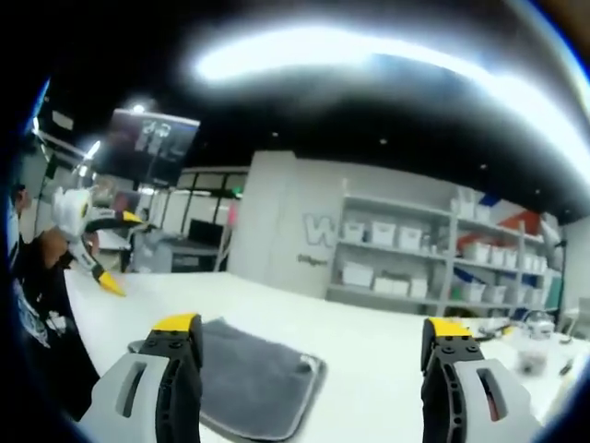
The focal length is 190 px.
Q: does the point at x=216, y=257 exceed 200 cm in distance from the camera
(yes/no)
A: Yes
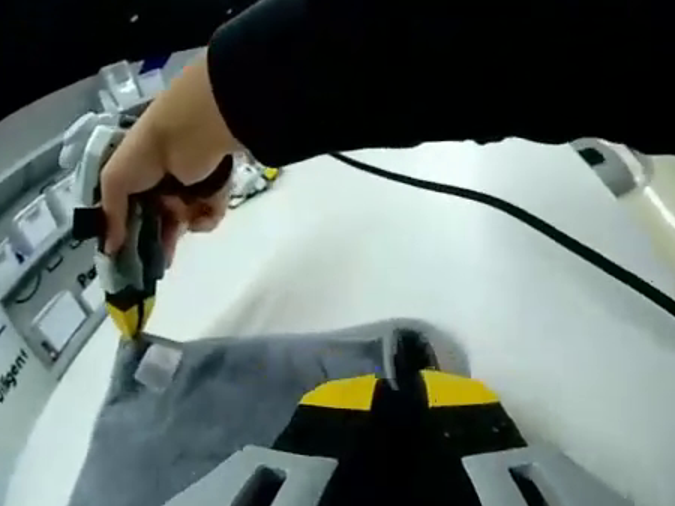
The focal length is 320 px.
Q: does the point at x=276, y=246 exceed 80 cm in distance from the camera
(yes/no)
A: No
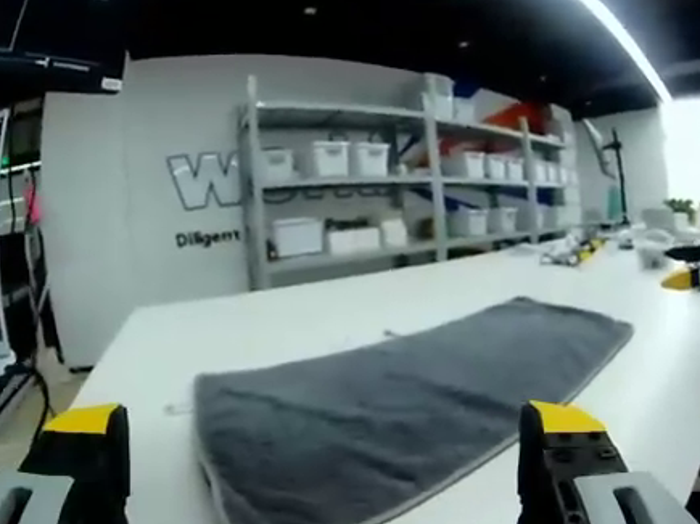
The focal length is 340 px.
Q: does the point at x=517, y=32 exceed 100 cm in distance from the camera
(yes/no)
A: Yes
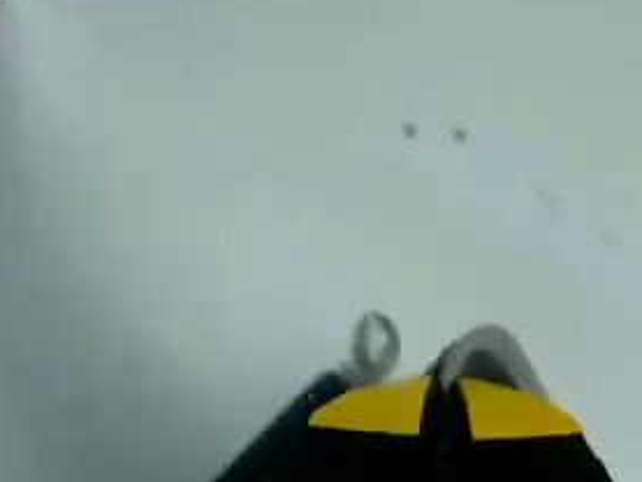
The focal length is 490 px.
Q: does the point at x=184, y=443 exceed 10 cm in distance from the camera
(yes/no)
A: Yes
